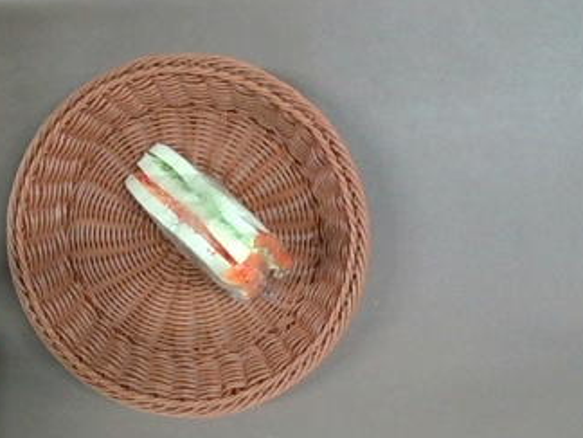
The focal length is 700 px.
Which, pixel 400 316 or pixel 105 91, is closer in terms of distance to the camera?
pixel 105 91

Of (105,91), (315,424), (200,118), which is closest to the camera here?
(105,91)

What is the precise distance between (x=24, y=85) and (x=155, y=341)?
0.251 meters

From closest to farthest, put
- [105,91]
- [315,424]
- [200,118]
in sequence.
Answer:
[105,91] < [200,118] < [315,424]

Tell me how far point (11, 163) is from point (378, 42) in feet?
1.098

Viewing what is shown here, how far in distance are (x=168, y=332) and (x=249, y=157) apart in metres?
0.168

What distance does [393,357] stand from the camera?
628mm

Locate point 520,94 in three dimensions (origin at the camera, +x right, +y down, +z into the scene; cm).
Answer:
(19.3, -10.4, 60.9)

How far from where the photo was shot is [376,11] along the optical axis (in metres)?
0.599

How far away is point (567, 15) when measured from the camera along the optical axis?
60.4 cm

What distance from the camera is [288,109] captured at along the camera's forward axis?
546mm

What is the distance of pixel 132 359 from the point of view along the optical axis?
597 mm

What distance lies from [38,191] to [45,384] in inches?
7.31

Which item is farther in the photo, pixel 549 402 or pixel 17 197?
pixel 549 402

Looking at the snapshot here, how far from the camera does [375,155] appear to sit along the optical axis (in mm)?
610

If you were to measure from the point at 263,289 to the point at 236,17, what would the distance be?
23.2cm

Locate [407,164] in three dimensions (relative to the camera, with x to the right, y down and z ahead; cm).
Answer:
(9.9, -4.6, 61.2)

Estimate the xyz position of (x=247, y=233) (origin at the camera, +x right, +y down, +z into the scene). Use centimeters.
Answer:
(-3.2, 1.0, 49.2)

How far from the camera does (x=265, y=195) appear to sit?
0.594 meters

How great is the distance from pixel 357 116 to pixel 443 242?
5.23 inches

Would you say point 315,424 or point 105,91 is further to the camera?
point 315,424

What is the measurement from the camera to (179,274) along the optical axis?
1.971 feet

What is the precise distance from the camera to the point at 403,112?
60.8cm
